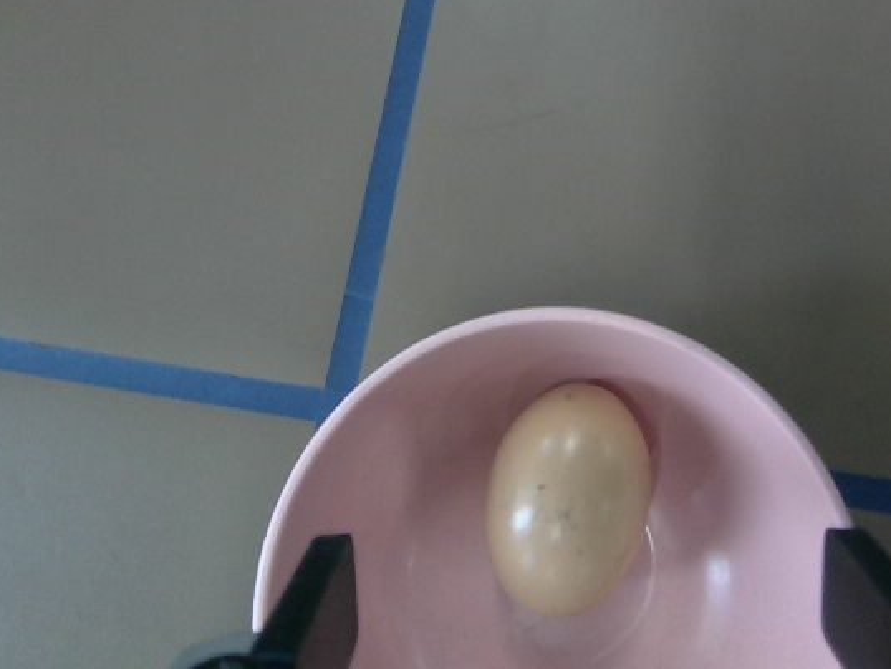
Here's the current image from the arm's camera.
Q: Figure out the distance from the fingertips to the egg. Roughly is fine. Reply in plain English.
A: Around 3 centimetres, I'd say.
